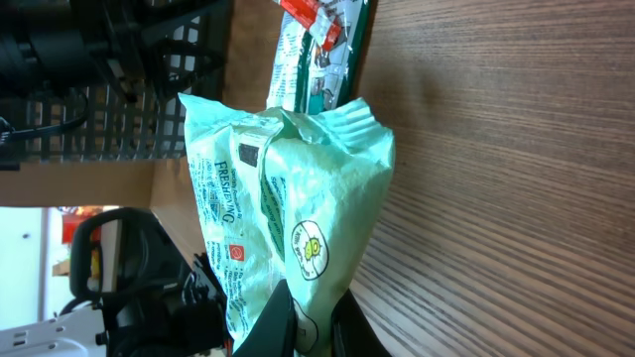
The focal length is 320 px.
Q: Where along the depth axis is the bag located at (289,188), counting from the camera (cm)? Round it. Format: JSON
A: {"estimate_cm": 8}
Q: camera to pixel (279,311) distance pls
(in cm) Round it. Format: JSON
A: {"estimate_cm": 7}
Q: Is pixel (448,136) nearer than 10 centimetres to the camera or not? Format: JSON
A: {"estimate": false}
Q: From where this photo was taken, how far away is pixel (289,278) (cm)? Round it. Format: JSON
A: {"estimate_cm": 8}
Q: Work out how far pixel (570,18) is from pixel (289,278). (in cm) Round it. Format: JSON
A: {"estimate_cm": 21}
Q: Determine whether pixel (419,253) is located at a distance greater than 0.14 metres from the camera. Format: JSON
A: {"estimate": true}
